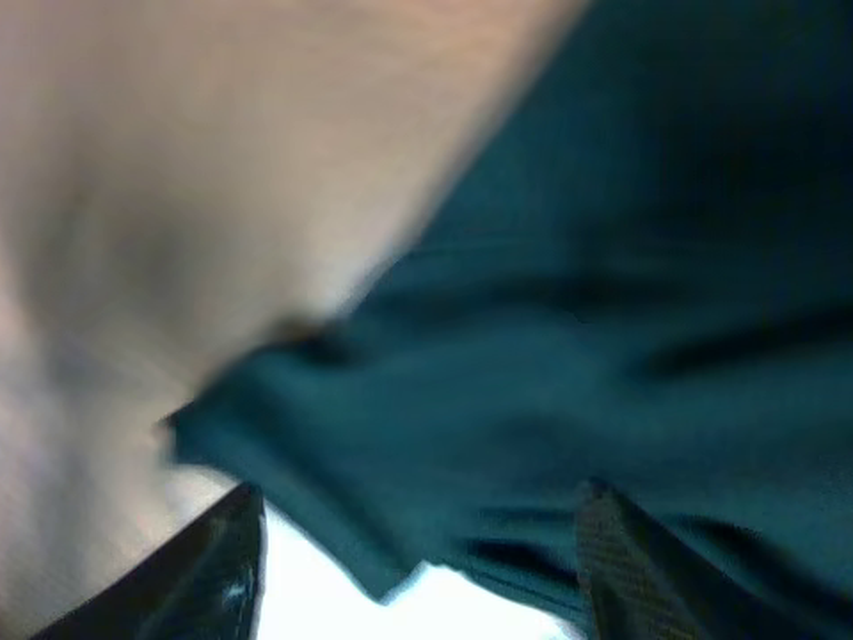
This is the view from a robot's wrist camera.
Prompt: how far the garment at (676, 319) from gripper fingers
Use a full sentence.
Response: The gap from the gripper tips to the garment at (676, 319) is around 14.0 cm.

